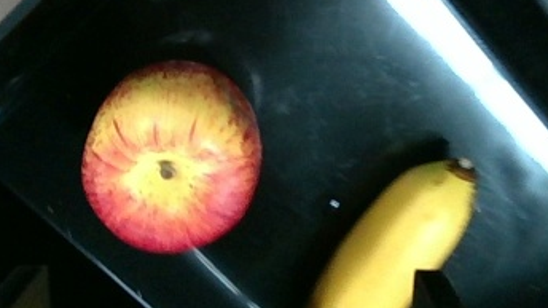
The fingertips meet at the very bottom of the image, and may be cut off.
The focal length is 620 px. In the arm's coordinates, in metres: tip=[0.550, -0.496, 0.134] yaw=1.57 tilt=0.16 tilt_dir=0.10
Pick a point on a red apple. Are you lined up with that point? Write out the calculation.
Red apple: pixel (174, 155)
Spot straight below the gripper: (238, 198)
Error right in the picture ≈ -0.022 m
Error up in the picture ≈ 0.018 m
Picture right, in the arm's axes = (cos(yaw), sin(yaw)) = (cos(1.57), sin(1.57)) = (0.001, 1.000)
Picture up, in the arm's axes = (-sin(yaw), cos(yaw)) = (-1.000, 0.001)
Move = error right * picture right + error up * picture up = -0.022 * (0.001, 1.000) + 0.018 * (-1.000, 0.001) = (-0.018, -0.022) m
Goal = tip + move = (0.550, -0.496) + (-0.018, -0.022) = (0.532, -0.518) m
Distance to move = sqrt((-0.018)^2 + (-0.022)^2) = 0.028 m
Lined up (within 0.02 m)? 0.028 >= 0.02, so no
